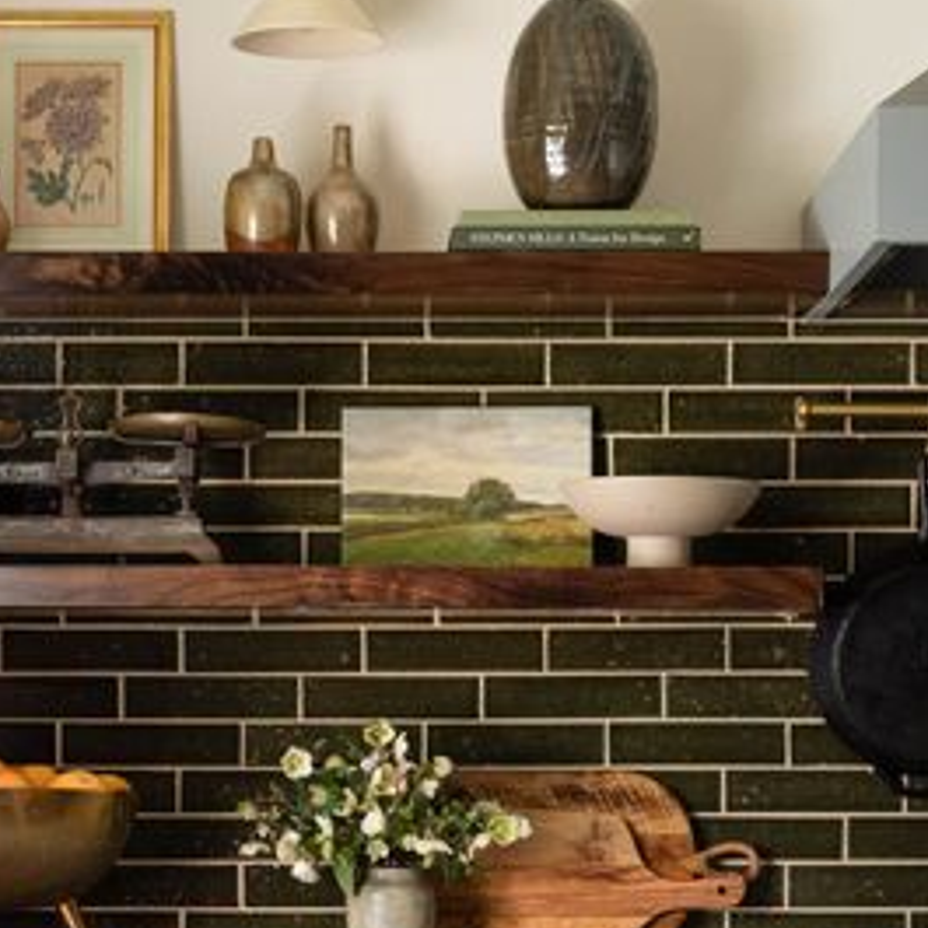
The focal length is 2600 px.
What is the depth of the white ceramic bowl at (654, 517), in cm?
344.3
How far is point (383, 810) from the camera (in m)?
3.426
